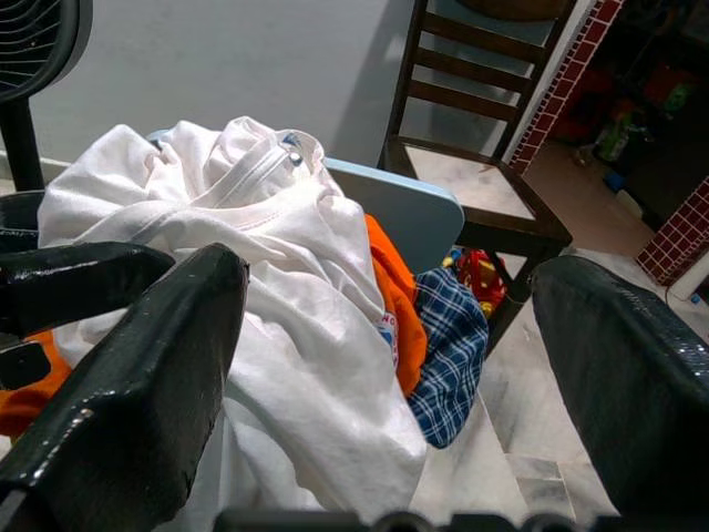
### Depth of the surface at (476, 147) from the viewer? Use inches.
52.0 inches, roughly.

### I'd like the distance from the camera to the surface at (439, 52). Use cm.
Maybe 110.2 centimeters.

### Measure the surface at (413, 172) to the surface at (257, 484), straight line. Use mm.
It comes to 891 millimeters.

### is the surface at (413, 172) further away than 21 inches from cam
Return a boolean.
True

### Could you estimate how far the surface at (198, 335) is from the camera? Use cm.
The depth is 7.3 centimeters.

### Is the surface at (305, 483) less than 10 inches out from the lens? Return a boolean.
True

